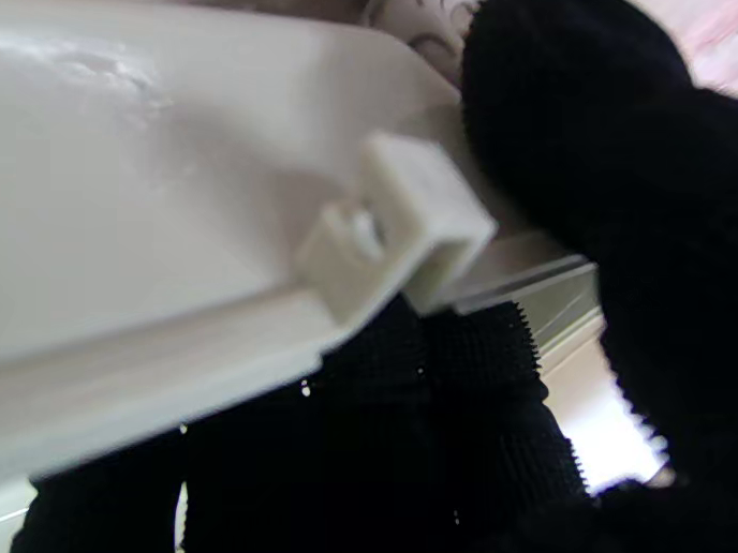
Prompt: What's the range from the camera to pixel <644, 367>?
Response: ~65 mm.

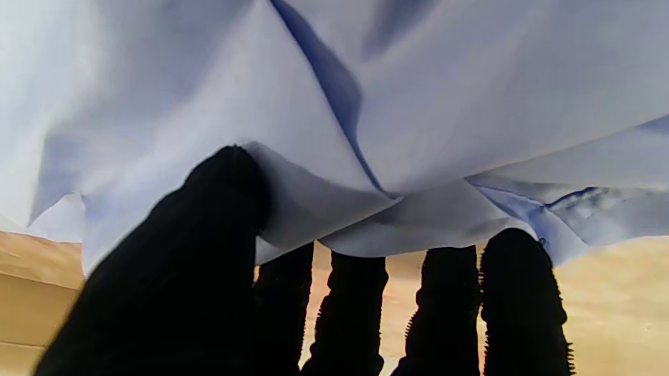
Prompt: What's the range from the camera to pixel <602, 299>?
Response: ~167 mm.

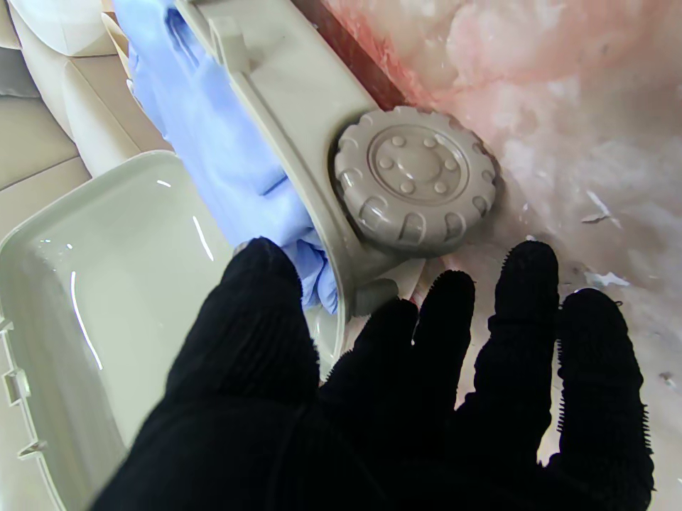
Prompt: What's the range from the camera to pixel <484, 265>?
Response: ~172 mm.

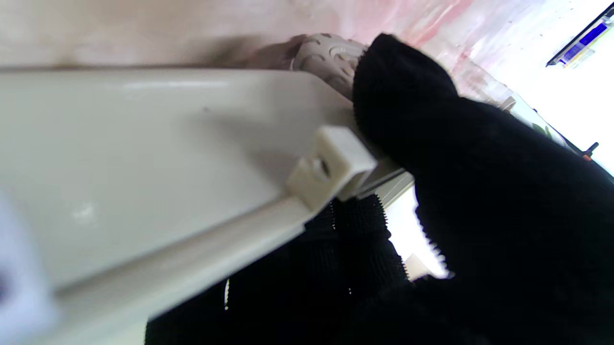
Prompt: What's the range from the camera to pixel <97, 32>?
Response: ~66 mm.

